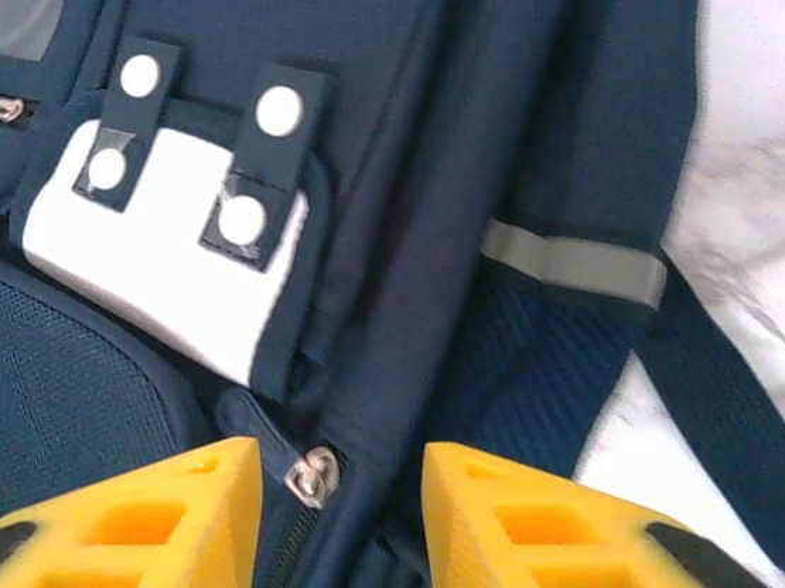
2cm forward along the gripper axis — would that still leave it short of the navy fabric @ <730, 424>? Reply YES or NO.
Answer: YES
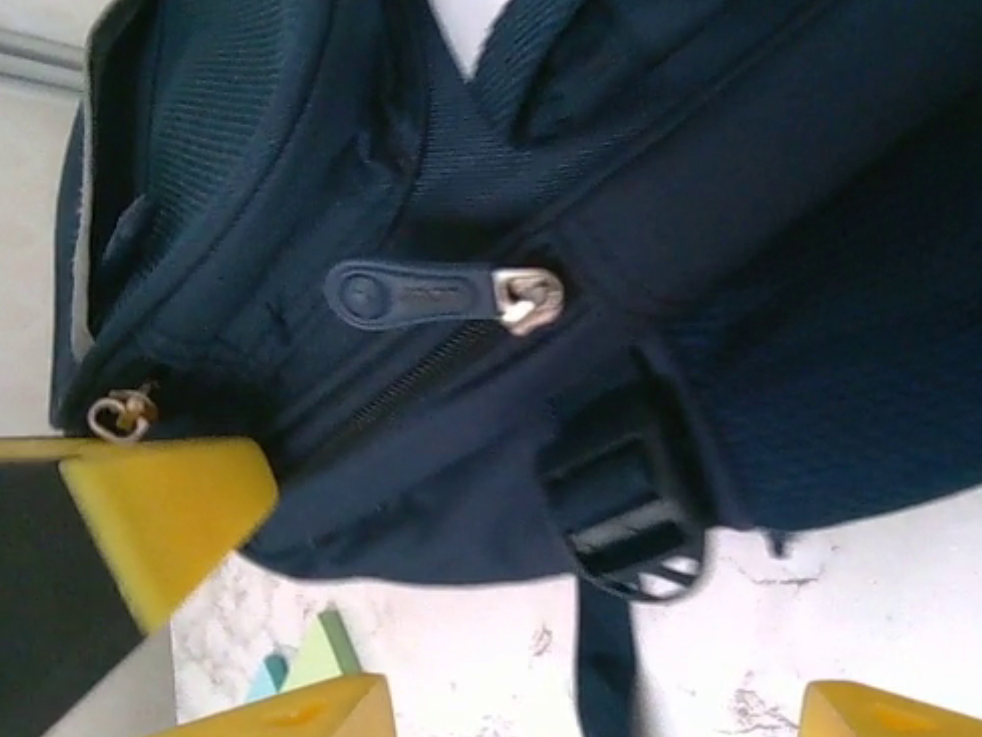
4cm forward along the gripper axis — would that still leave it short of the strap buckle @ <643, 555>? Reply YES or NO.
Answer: YES
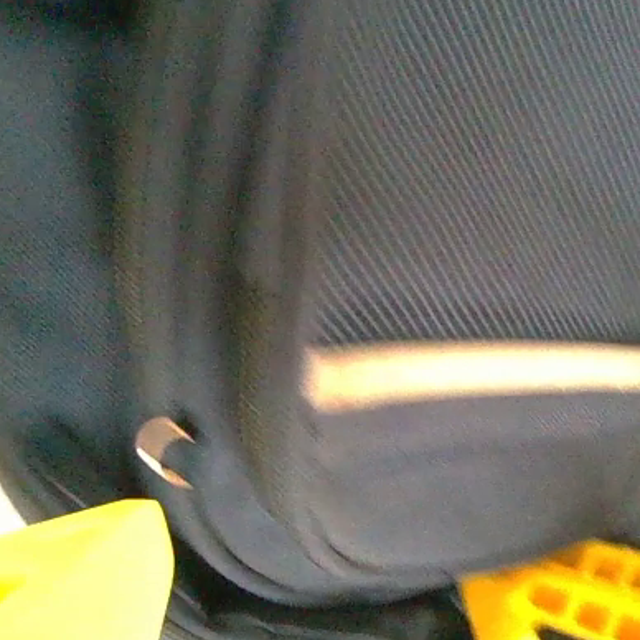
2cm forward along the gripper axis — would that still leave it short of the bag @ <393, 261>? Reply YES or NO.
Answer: YES
